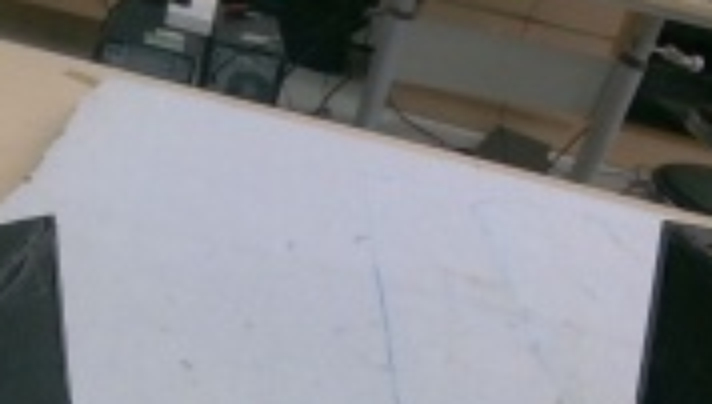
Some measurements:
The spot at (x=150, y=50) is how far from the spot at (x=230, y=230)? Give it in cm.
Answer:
It comes to 123.0 cm.
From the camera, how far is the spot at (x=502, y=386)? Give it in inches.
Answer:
Roughly 11.8 in.
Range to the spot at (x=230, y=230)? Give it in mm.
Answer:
Around 350 mm.
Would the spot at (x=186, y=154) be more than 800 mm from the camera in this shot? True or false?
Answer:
False
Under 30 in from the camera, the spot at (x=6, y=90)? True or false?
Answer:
True
